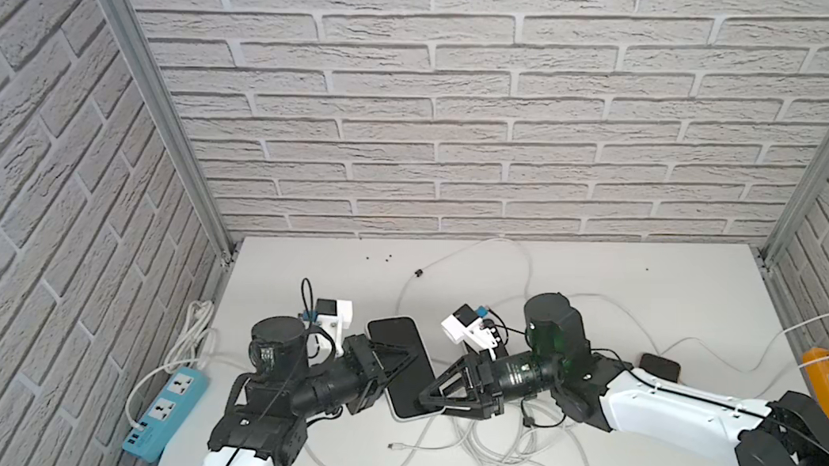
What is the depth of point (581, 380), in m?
0.683
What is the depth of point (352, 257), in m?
1.232
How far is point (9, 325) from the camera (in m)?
0.675
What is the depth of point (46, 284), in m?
0.736
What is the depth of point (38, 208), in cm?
72.1
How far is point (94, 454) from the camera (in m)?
0.840
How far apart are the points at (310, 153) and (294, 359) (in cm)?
58.6
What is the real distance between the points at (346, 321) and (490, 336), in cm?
19.2
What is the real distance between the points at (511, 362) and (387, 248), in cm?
59.3
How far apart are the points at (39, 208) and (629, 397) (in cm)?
75.5
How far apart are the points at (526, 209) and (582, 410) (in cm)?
60.9
